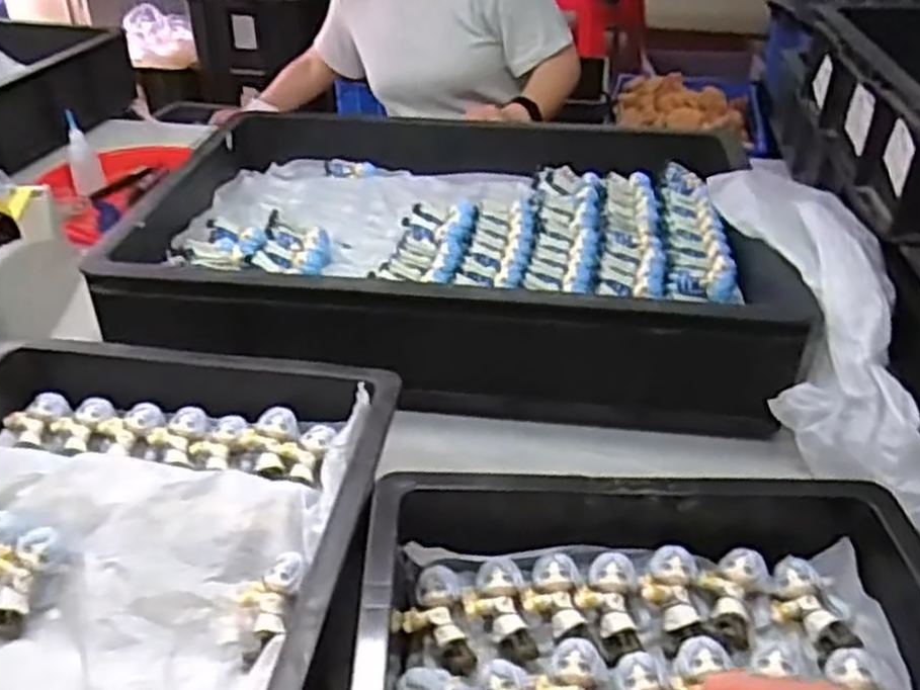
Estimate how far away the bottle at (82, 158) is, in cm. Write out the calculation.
Opposite edges: (69, 109), (89, 196)
Physical size: about 12.0 cm
Size in pixels = sqrt((89 - 69)^2 + (196 - 109)^2) = 89 px
Focal length: about 810 px
Distance = focal length * physical size / size in pixels = 810 * 12.0 / 89 = 109.2 cm
